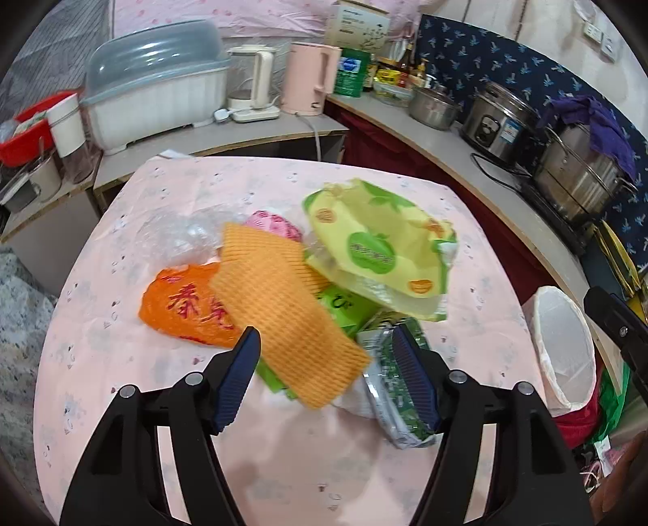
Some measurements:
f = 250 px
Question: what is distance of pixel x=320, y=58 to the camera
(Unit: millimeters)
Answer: 531

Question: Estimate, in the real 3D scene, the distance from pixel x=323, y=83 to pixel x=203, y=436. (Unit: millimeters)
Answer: 789

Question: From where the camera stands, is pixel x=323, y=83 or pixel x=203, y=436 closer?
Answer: pixel x=203, y=436

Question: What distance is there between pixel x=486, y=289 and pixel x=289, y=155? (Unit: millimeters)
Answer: 562

